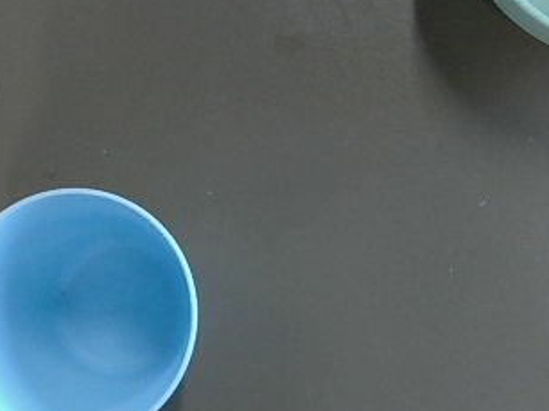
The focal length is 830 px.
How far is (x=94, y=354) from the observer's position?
0.333 meters

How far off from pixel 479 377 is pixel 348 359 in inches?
2.02

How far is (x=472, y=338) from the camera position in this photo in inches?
13.14

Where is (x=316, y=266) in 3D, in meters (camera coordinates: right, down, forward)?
(0.017, 0.024, 0.337)

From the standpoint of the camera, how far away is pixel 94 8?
1.139 ft

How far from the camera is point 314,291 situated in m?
0.336

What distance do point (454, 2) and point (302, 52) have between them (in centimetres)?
6.8

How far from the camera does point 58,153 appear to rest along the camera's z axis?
1.120 ft

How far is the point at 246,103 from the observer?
0.343m

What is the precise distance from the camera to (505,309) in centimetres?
33.5

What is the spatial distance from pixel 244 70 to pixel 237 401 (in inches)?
5.26

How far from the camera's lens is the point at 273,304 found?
0.336 m

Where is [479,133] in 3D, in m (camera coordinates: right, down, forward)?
(0.084, -0.030, 0.342)

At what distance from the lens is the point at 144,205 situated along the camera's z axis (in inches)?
13.37

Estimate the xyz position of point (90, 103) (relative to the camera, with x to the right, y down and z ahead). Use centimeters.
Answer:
(-7.7, -4.3, 34.3)

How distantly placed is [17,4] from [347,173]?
6.21 inches

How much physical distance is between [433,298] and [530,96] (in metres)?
0.093

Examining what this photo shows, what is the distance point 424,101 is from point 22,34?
0.172 metres
